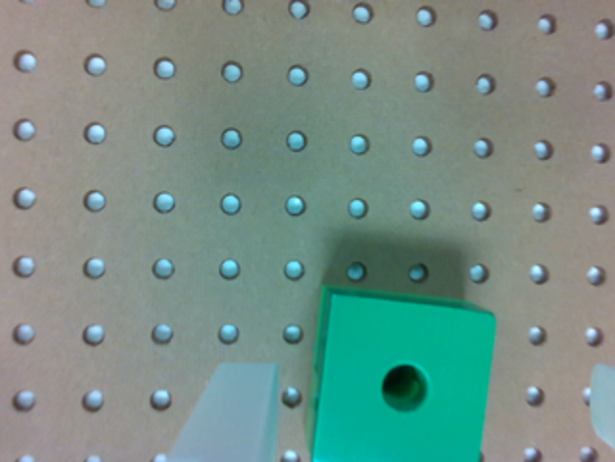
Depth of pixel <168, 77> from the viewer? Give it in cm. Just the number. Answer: 22.9
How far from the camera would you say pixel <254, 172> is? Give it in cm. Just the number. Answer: 23.3
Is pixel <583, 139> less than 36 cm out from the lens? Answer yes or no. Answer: yes
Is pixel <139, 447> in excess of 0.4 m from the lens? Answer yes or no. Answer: no
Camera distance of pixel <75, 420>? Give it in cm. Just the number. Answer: 22.9
